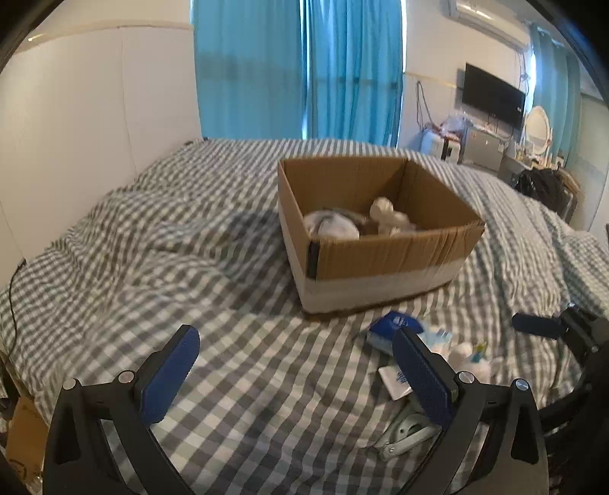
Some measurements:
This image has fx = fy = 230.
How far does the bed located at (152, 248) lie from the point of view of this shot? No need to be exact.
Approximately 11 inches.

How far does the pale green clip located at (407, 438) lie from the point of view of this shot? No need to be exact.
Approximately 5 inches.

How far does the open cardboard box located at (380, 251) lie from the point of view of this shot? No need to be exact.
Approximately 7 inches.

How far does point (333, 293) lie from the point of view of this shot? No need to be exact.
Approximately 8 inches.

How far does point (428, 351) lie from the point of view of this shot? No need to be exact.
Approximately 3 inches.

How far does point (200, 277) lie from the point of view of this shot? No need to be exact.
Approximately 9 inches.

